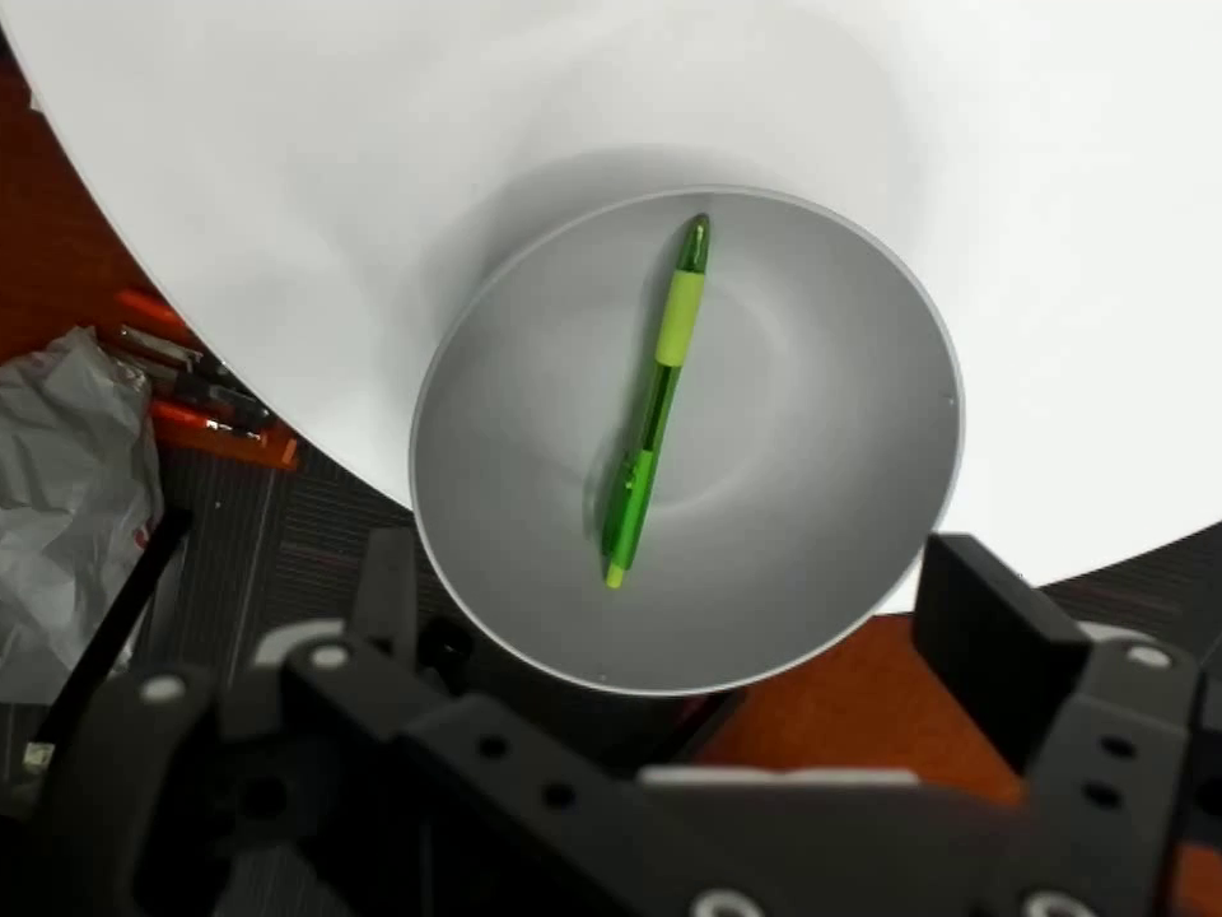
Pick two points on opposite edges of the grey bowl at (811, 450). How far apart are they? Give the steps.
True span ≈ 16.7 cm
Edge pixels: (435, 566), (936, 316)
Span in pixels = √((936 − 435)² + (566 − 316)²) = 560 px
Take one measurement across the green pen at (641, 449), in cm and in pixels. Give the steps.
True span ≈ 13.5 cm
Edge pixels: (607, 585), (702, 214)
Span in pixels = √((702 − 607)² + (585 − 214)²) = 383 px
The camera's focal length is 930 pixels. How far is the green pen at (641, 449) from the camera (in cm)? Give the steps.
Distance = focal length × true span / span in pixels = 930 × 13.5 / 383 = 32.8 cm
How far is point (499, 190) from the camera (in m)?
0.31
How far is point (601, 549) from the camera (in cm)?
33.9
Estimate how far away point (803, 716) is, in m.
1.24
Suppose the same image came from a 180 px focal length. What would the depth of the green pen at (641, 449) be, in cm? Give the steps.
Distance = focal length × true span / span in pixels = 180 × 13.5 / 383 = 6.3 cm
